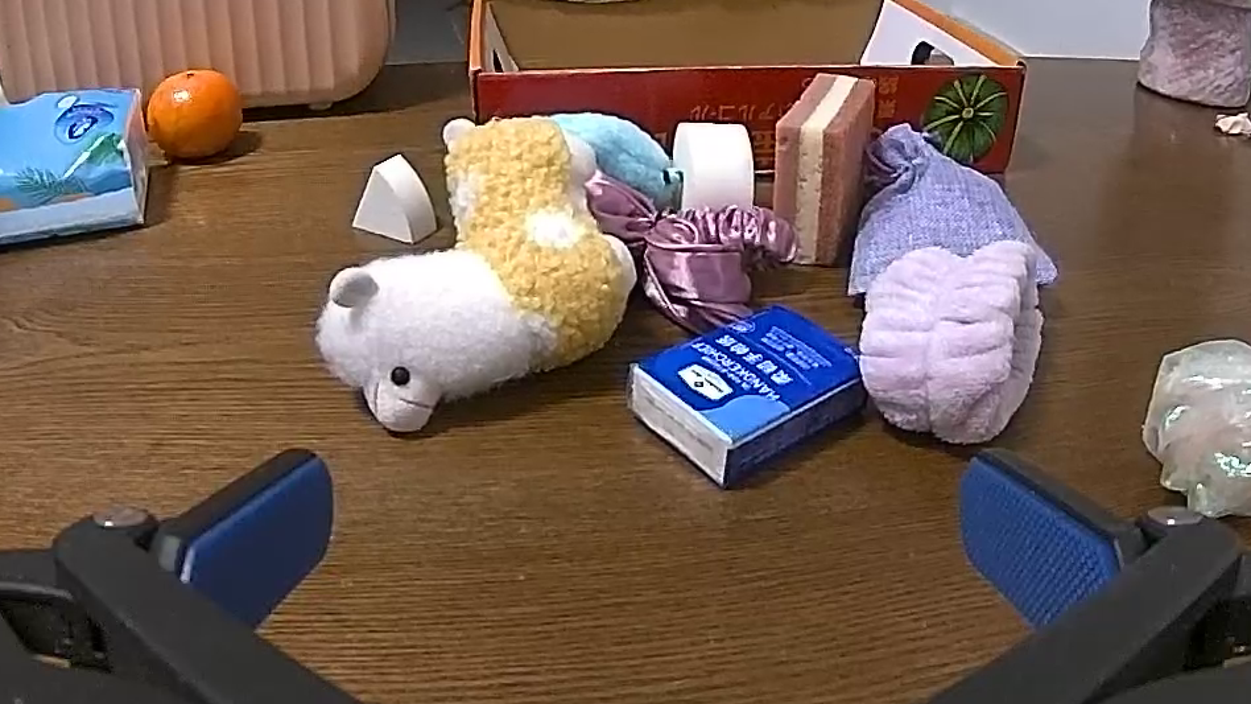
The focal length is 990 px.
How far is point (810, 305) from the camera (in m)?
0.438
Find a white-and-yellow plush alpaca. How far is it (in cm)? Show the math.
Position in the image: (533, 288)
Edge pixels: (318, 327), (587, 208)
Apparent span = √((587 − 318)² + (327 − 208)²) = 294 px
True span ≈ 11.2 cm
Distance from the camera = focal length × true span / apparent span = 990 × 11.2 / 294 = 37.7 cm
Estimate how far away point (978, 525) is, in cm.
13.3
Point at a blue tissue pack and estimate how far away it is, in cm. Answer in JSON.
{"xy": [49, 163], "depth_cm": 46.2}
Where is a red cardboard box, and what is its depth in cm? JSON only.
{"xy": [643, 37], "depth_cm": 74.8}
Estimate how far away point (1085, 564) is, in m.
0.102
